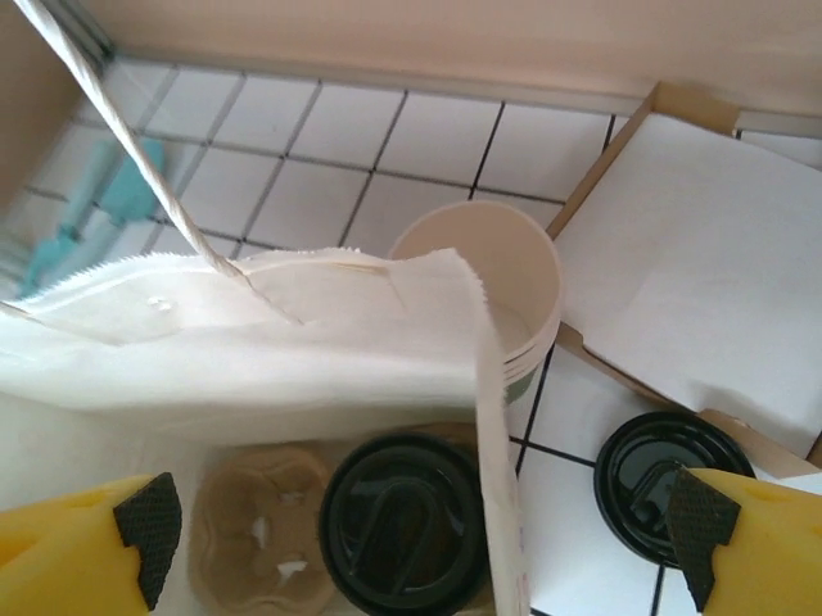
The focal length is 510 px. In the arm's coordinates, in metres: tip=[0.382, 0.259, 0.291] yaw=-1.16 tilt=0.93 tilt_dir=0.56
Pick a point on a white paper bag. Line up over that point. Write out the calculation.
White paper bag: at (296, 359)
Spot straight below the gripper: (489, 532)
Error right in the image ≈ -0.067 m
Error up in the image ≈ 0.064 m
Image right, in the arm's axes = (cos(yaw), sin(yaw)) = (cos(-1.16), sin(-1.16)) = (0.399, -0.917)
Image up, in the arm's axes = (-sin(yaw), cos(yaw)) = (0.917, 0.399)
Move = error right × image right + error up × image up = -0.067 × (0.399, -0.917) + 0.064 × (0.917, 0.399) = (0.032, 0.087) m
New position = tip + move = (0.382, 0.259) + (0.032, 0.087) = (0.414, 0.346) m
Length of the move = √(0.032² + 0.087²) = 0.093 m
Lined up already (within 0.02 m)? 0.093 ≥ 0.02, so no
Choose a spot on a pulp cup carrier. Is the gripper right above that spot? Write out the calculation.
Pulp cup carrier: at (263, 552)
Spot straight below the gripper: (489, 532)
Error right in the image ≈ -0.166 m
Error up in the image ≈ -0.006 m
Image right, in the arm's axes = (cos(yaw), sin(yaw)) = (cos(-1.16), sin(-1.16)) = (0.399, -0.917)
Image up, in the arm's axes = (-sin(yaw), cos(yaw)) = (0.917, 0.399)
Move = error right × image right + error up × image up = -0.166 × (0.399, -0.917) + (-0.006) × (0.917, 0.399) = (-0.072, 0.150) m
New position = tip + move = (0.382, 0.259) + (-0.072, 0.150) = (0.310, 0.409) m
Length of the move = √((-0.072)² + 0.150²) = 0.166 m
Lined up (within 0.02 m)? 0.166 ≥ 0.02, so no
